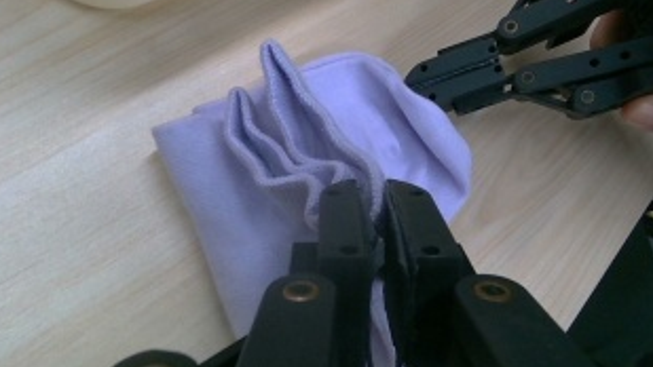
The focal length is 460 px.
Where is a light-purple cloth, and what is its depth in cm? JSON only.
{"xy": [248, 186], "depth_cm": 13.7}
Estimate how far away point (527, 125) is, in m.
0.239
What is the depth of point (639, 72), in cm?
16.5
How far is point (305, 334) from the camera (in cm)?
6.2
